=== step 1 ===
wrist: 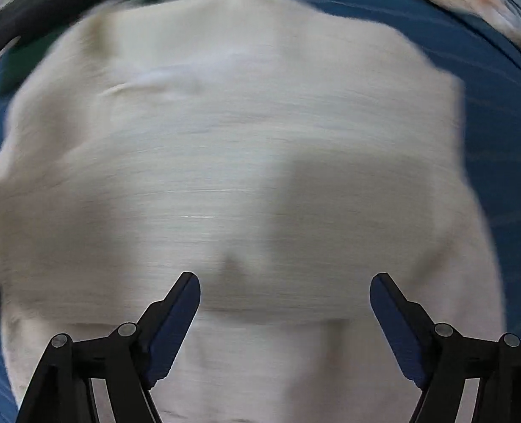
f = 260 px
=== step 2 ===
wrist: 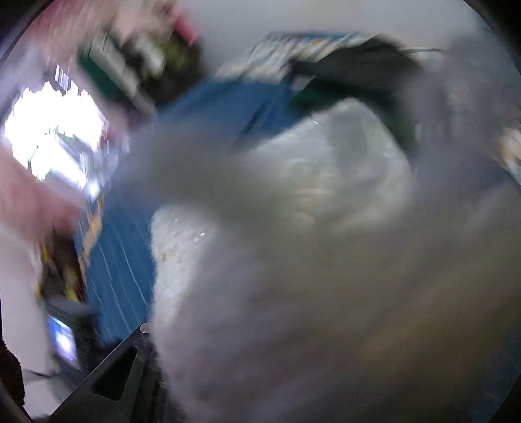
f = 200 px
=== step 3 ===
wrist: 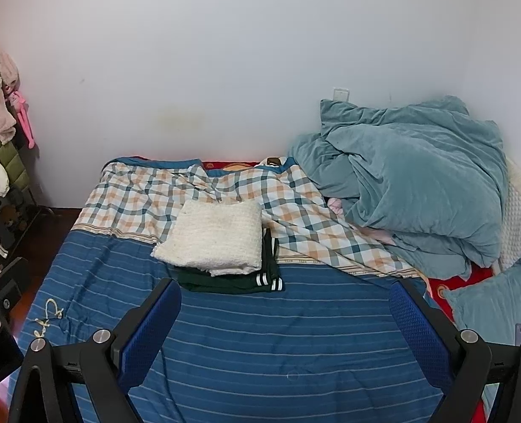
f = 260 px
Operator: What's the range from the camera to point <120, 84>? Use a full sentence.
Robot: Looking through the camera, point <120, 84> is about 134.0cm away.
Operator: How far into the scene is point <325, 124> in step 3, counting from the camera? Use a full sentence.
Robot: Point <325, 124> in step 3 has a depth from the camera of 160.1cm.
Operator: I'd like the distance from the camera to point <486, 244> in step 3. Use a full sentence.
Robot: The z-distance from the camera to point <486, 244> in step 3 is 86.9cm.
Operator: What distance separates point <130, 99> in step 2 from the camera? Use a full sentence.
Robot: Point <130, 99> in step 2 has a depth from the camera of 104.7cm.
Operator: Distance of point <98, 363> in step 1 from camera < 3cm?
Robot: no
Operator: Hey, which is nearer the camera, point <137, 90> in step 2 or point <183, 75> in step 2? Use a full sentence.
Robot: Of point <183, 75> in step 2 and point <137, 90> in step 2, the one nearer the lens is point <137, 90> in step 2.
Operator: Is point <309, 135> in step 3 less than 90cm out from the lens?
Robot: no
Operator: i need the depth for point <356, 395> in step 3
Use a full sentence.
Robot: The z-distance from the camera to point <356, 395> in step 3 is 66.7cm.
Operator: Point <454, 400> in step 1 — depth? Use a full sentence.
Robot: The estimated depth of point <454, 400> in step 1 from the camera is 3.5cm.
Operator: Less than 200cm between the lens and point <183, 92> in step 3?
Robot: yes
